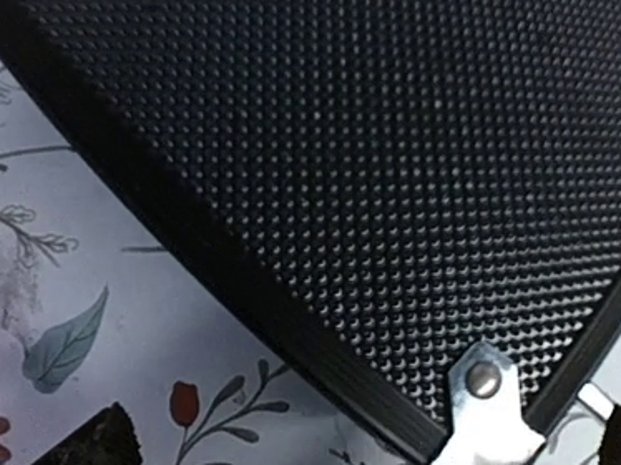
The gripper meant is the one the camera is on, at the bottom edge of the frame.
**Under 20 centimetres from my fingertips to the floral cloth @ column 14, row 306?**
Yes

